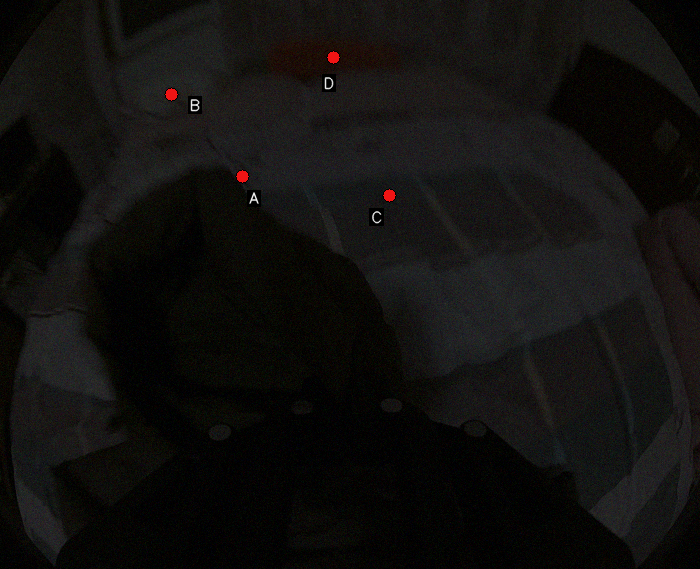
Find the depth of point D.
around 70.2 cm
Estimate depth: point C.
around 43.8 cm
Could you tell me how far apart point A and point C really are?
around 29.5 cm
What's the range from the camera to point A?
around 48.5 cm
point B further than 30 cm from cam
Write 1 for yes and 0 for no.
1
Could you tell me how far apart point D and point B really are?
around 56.4 cm
